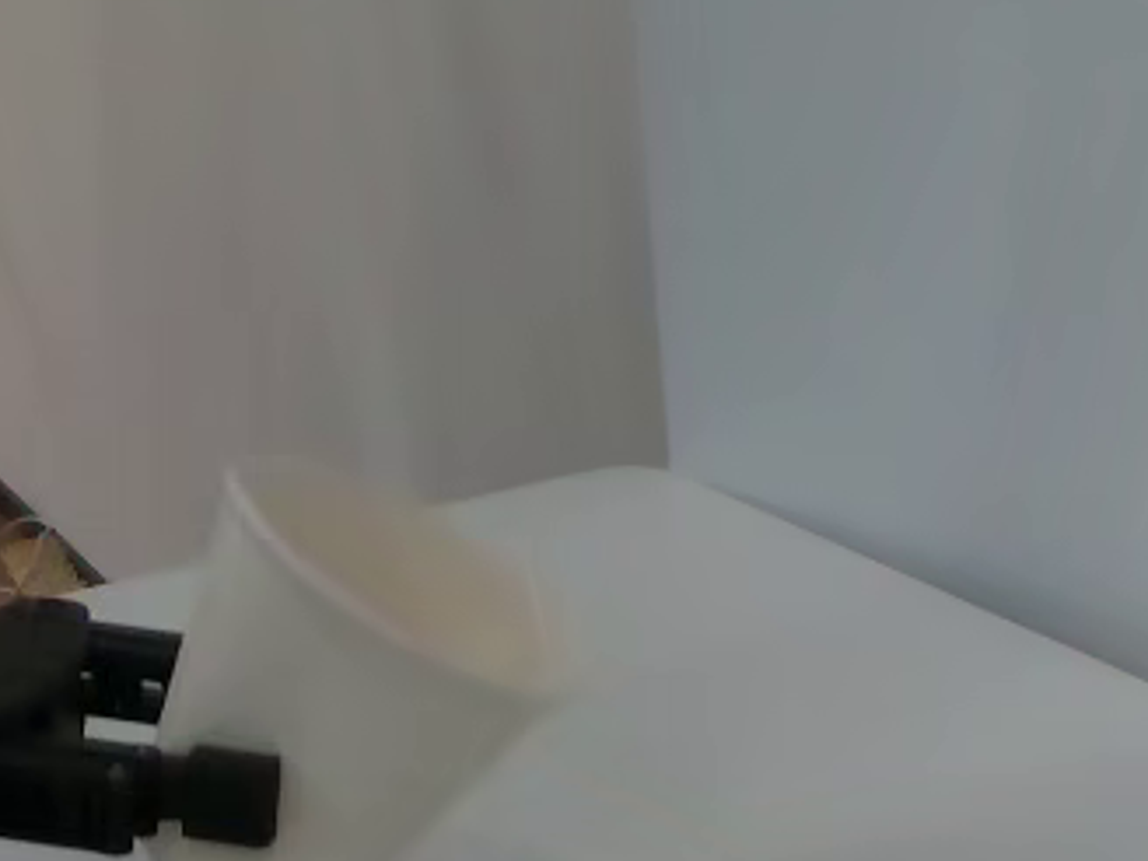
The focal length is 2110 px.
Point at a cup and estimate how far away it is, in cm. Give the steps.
Pixel: (365, 645)
Edge pixels: (179, 665), (499, 754)
Size in pixels = √((499 - 179)² + (754 - 665)²) = 332 px
Physical size ≈ 6.6 cm
Distance from the camera = focal length × physical size / size in pixels = 2110 × 6.6 / 332 = 41.9 cm
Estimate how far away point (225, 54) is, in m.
1.56
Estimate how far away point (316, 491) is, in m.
0.44
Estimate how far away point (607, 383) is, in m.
1.19
